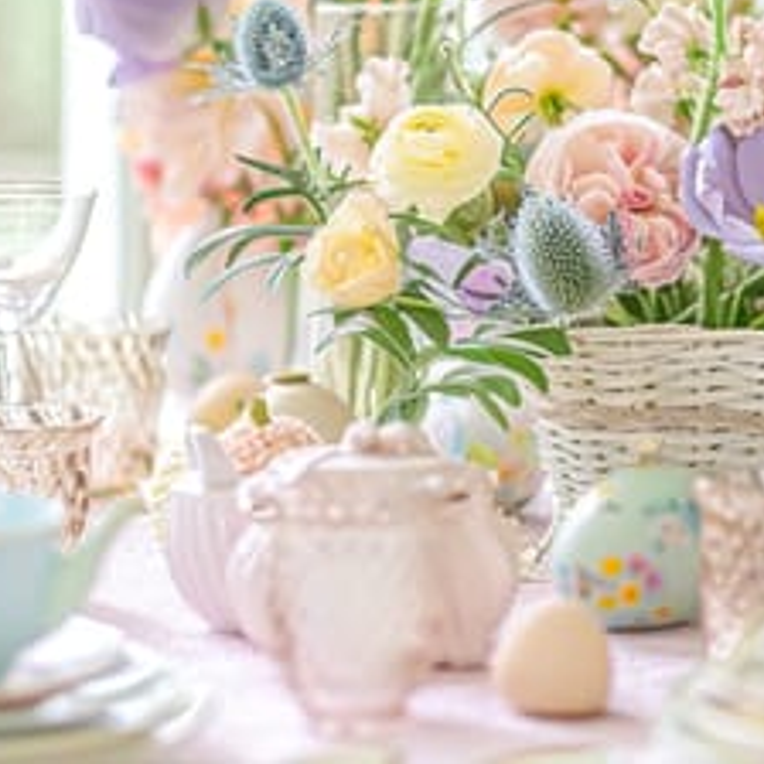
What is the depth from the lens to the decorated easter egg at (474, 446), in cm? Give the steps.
Opposite edges: (437, 397), (539, 493)
Actual span across the line of sight: about 7.1 cm
Span in the image = sqrt((539 - 437)^2 + (493 - 397)^2) = 140 px
Focal length: about 3380 px
Depth = focal length * actual span / span in the image = 3380 * 7.1 / 140 = 171.4 cm
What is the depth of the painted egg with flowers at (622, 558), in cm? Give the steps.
Opposite edges: (622, 466), (622, 631)
Actual span across the line of sight: about 7.0 cm
Span in the image = 631 - 466 = 165 px
Depth = focal length * actual span / span in the image = 3380 * 7.0 / 165 = 143.4 cm
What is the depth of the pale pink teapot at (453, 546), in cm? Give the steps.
Opposite edges: (226, 570), (519, 568)
Actual span across the line of sight: about 11.7 cm
Span in the image = sqrt((519 - 226)^2 + (570 - 568)^2) = 293 px
Depth = focal length * actual span / span in the image = 3380 * 11.7 / 293 = 135.0 cm
